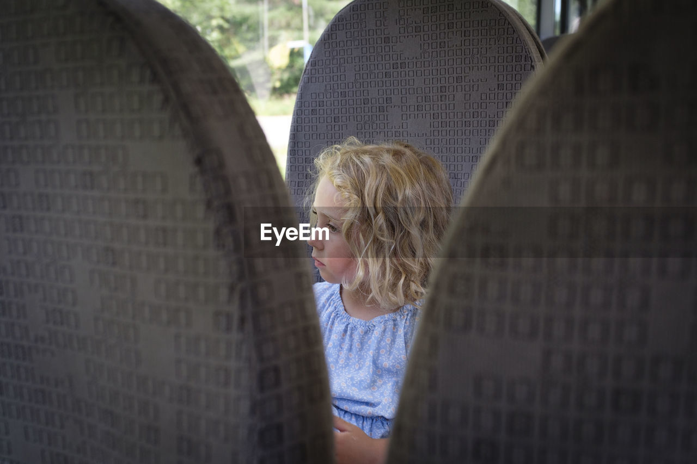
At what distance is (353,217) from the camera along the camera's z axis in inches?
44.8

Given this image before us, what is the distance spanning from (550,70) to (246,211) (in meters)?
0.17

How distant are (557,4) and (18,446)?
321 centimetres

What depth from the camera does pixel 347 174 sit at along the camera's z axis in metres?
1.12

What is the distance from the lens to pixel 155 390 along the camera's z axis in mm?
385

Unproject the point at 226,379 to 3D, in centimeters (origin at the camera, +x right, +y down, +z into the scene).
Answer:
(-7, 8, 36)

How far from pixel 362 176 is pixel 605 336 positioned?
0.85 m

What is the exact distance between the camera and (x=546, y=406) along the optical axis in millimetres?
317

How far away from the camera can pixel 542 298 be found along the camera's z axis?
1.01 feet

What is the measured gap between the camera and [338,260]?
3.82ft

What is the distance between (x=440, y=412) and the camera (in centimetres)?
33

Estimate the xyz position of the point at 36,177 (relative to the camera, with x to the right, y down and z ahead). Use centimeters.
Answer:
(-20, -4, 41)

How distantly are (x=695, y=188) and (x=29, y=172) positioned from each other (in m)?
0.39

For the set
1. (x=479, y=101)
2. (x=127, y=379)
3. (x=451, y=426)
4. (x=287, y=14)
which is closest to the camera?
(x=451, y=426)

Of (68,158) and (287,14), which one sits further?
(287,14)

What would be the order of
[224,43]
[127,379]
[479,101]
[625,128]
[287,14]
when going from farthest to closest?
1. [287,14]
2. [224,43]
3. [479,101]
4. [127,379]
5. [625,128]

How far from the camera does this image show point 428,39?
1007 millimetres

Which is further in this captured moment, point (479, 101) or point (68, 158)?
point (479, 101)

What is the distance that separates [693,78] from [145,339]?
1.06ft

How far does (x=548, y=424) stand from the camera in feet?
1.04

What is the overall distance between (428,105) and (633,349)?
790 mm

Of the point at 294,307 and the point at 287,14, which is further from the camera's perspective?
the point at 287,14

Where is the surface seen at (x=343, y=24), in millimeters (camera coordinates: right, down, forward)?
(-9, -354, 1065)
